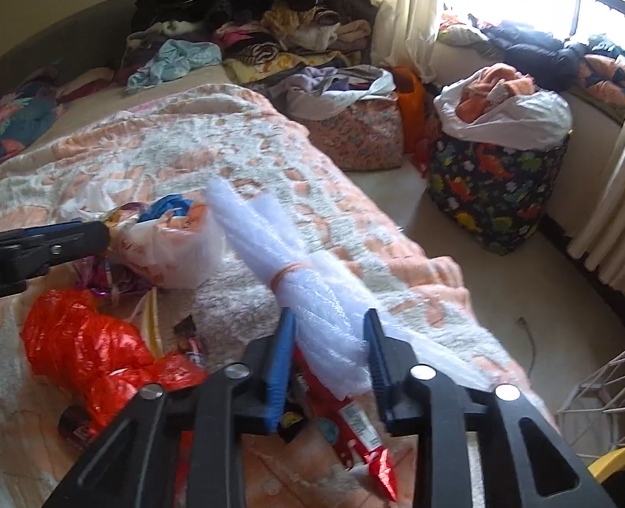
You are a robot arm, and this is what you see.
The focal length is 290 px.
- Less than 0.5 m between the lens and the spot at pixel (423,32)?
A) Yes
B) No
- B
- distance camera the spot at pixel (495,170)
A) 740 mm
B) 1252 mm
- A
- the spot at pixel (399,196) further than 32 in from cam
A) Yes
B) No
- A
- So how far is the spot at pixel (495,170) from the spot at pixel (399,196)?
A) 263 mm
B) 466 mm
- B
